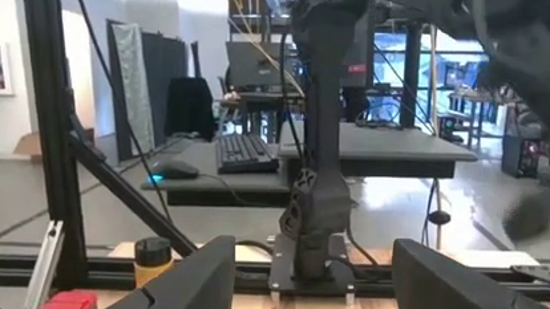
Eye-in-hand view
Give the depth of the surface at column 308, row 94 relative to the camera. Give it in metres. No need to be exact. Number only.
0.59
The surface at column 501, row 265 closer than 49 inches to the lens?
Yes
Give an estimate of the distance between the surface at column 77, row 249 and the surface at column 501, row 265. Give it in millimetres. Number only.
672
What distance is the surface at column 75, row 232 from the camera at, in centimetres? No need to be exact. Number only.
63
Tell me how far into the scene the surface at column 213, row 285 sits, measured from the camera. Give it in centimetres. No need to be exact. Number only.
8
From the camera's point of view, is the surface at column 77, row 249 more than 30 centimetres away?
Yes
